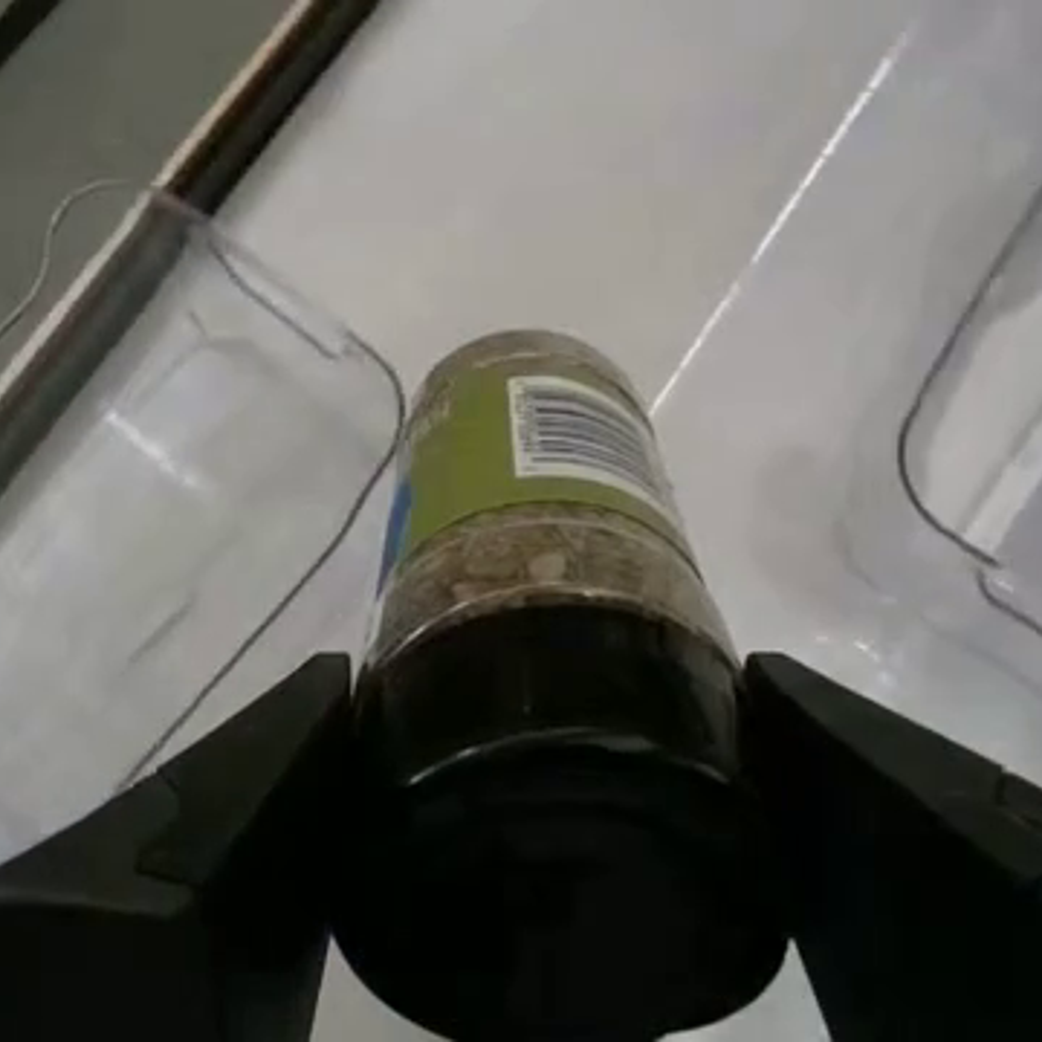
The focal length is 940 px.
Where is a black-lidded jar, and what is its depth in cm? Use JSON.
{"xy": [557, 895], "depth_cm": 8.3}
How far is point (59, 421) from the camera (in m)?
0.450
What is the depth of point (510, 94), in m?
0.475
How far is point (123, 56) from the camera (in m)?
1.527
